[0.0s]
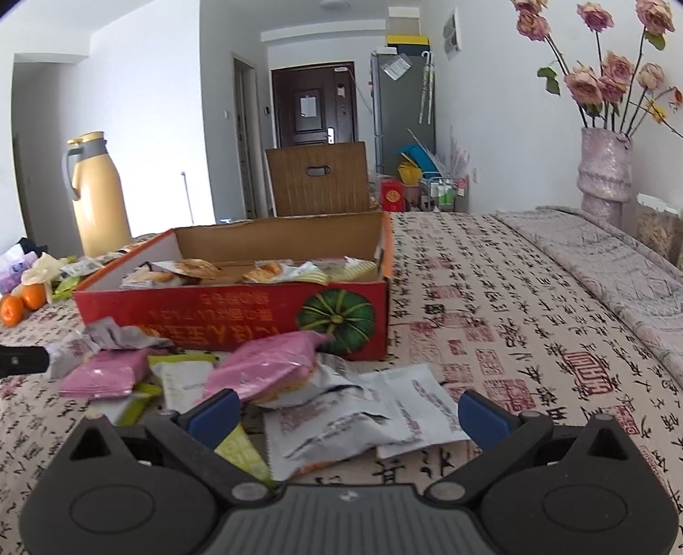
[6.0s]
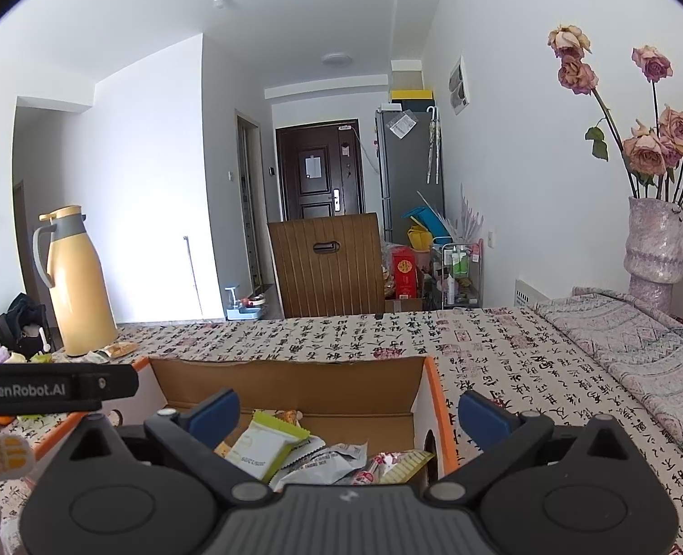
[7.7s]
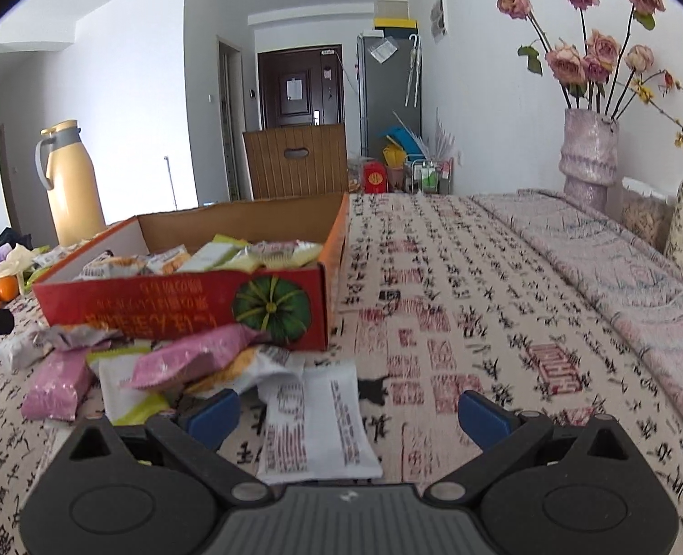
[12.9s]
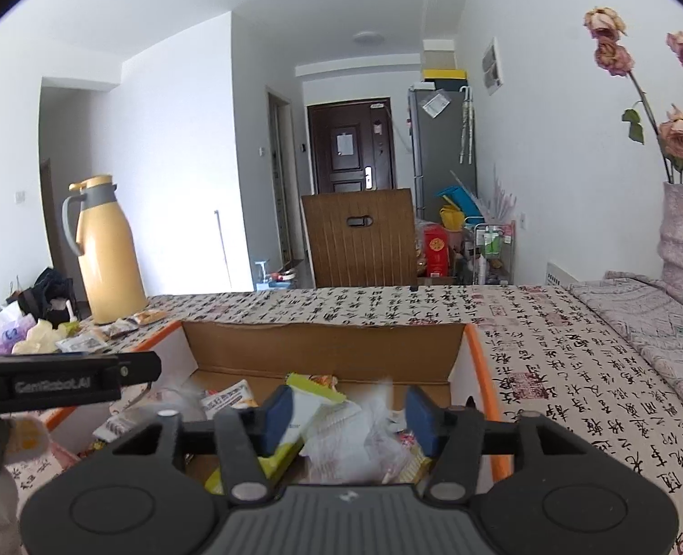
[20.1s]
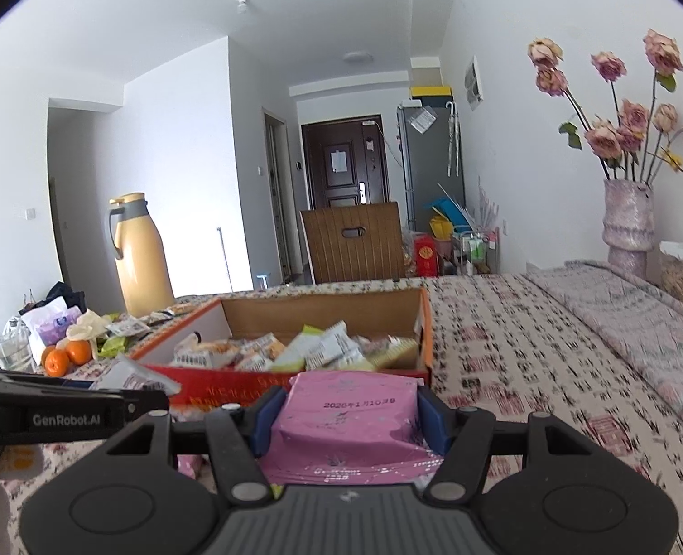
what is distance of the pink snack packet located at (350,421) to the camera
11 cm.
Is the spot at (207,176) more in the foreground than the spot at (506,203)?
Nope.
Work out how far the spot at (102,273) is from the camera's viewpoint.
324 cm.
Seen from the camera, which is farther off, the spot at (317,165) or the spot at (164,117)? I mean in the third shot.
The spot at (164,117).
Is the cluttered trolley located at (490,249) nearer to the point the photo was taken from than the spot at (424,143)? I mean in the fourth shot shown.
Yep.
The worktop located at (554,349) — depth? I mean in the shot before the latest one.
35 cm.
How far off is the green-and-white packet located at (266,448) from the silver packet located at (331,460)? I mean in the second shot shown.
6 cm.
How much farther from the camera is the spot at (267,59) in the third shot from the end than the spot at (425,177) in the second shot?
112 cm.
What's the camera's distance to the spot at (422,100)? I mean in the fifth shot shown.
287 cm.
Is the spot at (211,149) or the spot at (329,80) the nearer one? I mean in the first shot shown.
The spot at (211,149).
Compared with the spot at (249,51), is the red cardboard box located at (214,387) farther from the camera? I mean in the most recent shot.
Nope.
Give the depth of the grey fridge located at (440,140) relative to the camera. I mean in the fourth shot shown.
270 cm.
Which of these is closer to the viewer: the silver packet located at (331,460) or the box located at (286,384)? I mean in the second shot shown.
The silver packet.
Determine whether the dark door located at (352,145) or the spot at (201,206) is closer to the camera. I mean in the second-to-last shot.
The spot at (201,206).
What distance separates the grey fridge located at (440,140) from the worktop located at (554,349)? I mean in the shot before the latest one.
275 cm.
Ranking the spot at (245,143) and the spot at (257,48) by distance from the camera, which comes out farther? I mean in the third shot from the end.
The spot at (257,48).
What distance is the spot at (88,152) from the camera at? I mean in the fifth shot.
290 cm.
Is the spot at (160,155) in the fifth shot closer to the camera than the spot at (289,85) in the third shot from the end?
Yep.
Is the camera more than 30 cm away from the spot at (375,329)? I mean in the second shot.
Yep.
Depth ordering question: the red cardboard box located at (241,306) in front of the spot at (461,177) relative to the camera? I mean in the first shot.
Yep.
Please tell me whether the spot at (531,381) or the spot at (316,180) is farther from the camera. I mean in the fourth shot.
The spot at (316,180).
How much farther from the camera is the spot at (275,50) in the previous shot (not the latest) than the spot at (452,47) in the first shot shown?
148 cm.
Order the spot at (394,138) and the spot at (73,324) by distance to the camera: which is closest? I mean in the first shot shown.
The spot at (73,324).
